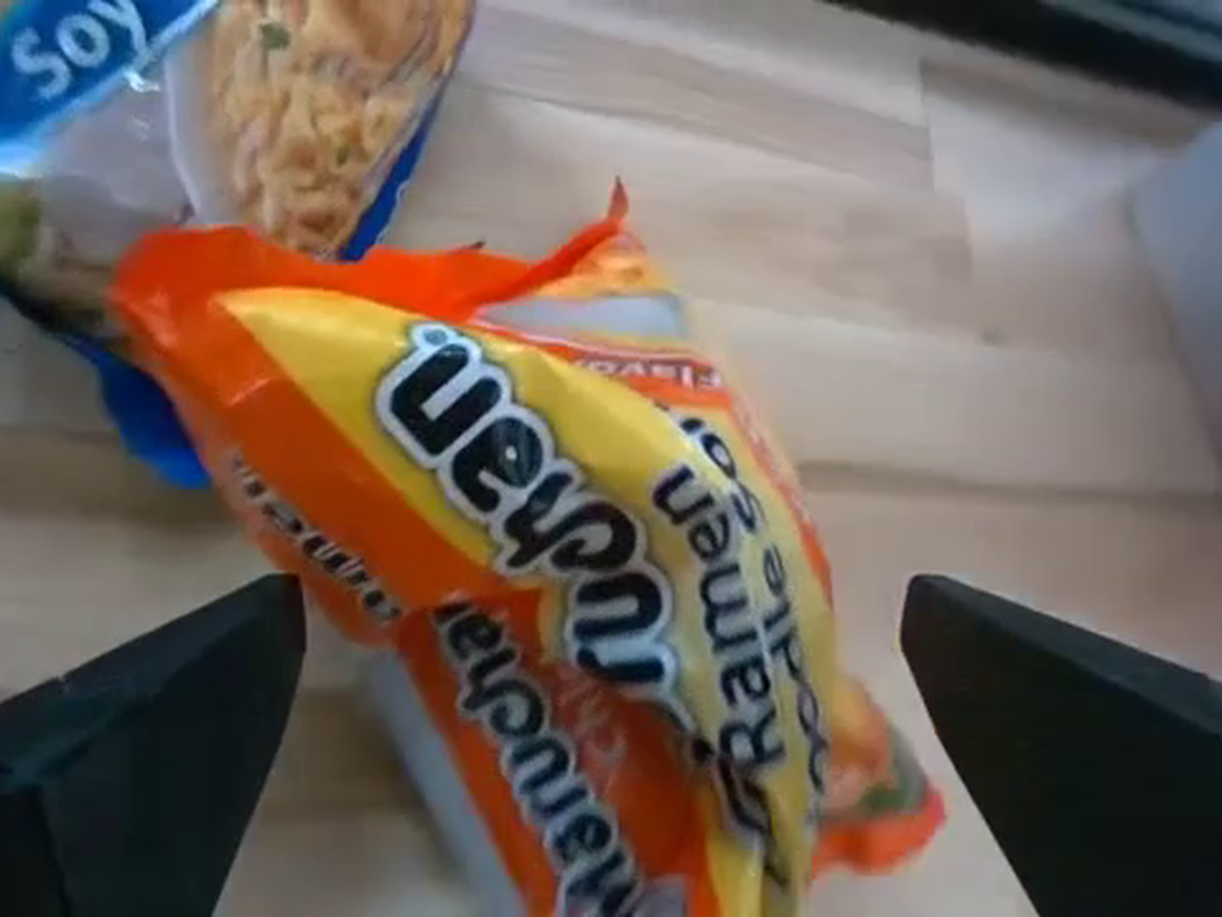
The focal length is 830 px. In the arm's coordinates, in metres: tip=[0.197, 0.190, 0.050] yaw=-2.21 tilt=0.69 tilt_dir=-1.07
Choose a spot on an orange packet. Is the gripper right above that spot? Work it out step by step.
Orange packet: at (579, 587)
Where the gripper would land: (610, 609)
Error right in the image: about -0.007 m
Error up in the image: about 0.002 m
Image right, in the arm's axes = (cos(yaw), sin(yaw)) = (cos(-2.21), sin(-2.21)) = (-0.597, -0.803)
Image up, in the arm's axes = (-sin(yaw), cos(yaw)) = (0.803, -0.597)
Move = error right * image right + error up * image up = -0.007 * (-0.597, -0.803) + 0.002 * (0.803, -0.597) = (0.006, 0.004) m
New position = tip + move = (0.197, 0.190) + (0.006, 0.004) = (0.203, 0.194) m
Length of the move = sqrt(0.006^2 + 0.004^2) = 0.007 m
Lined up (within 0.02 m)? 0.007 < 0.02, so yes
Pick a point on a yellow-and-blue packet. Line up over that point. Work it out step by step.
Yellow-and-blue packet: at (148, 128)
Where the gripper would land: (610, 609)
Error right in the image: about -0.066 m
Error up in the image: about 0.073 m
Image right, in the arm's axes = (cos(yaw), sin(yaw)) = (cos(-2.21), sin(-2.21)) = (-0.597, -0.803)
Image up, in the arm's axes = (-sin(yaw), cos(yaw)) = (0.803, -0.597)
Move = error right * image right + error up * image up = -0.066 * (-0.597, -0.803) + 0.073 * (0.803, -0.597) = (0.098, 0.009) m
New position = tip + move = (0.197, 0.190) + (0.098, 0.009) = (0.295, 0.199) m
Length of the move = sqrt(0.098^2 + 0.009^2) = 0.098 m
Lined up before moving (within 0.02 m)? 0.098 >= 0.02, so no
